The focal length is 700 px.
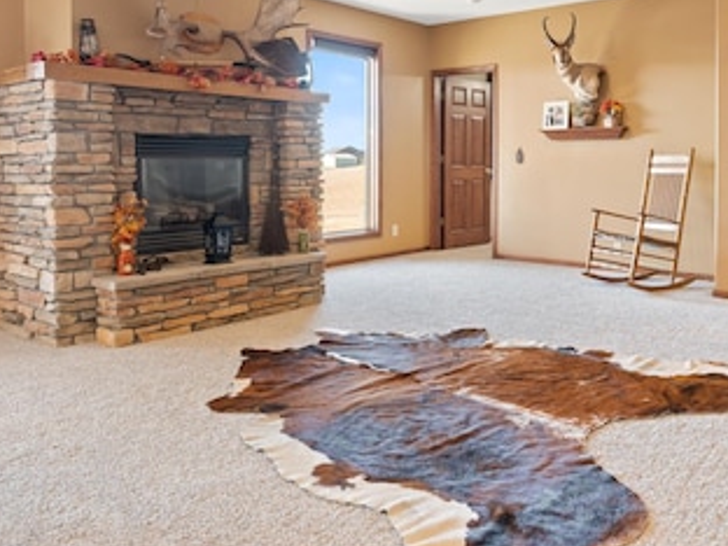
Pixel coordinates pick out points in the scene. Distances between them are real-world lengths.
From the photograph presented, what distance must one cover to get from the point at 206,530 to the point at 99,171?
2783mm

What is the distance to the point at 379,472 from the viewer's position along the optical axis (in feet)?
8.00

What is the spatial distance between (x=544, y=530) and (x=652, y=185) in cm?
457

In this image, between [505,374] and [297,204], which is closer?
[505,374]

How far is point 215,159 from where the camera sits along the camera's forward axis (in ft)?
16.6

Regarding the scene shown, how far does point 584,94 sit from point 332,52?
8.26 ft

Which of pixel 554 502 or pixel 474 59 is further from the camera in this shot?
pixel 474 59

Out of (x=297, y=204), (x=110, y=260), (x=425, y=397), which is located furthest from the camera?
(x=297, y=204)

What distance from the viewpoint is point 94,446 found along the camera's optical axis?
284 centimetres

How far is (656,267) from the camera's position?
5977 mm

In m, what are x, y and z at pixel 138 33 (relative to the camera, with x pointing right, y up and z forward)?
(-1.41, 1.54, 4.62)

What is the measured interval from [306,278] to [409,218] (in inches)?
106

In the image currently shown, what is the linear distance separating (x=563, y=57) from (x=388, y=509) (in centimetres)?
510

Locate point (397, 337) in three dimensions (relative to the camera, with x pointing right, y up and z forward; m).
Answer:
(0.22, -0.37, 4.21)

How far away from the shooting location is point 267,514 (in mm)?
2240

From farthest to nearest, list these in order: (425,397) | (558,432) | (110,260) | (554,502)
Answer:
(110,260)
(425,397)
(558,432)
(554,502)

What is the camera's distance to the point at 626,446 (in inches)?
98.8

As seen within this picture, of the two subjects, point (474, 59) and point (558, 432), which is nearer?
point (558, 432)

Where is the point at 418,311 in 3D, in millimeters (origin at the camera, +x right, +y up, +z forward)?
(402, -254, 4889)

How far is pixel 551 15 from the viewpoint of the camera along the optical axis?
6.43 meters

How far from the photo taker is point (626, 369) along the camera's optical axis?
3.37 m

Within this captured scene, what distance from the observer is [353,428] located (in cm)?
284

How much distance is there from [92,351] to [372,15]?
4.42 meters
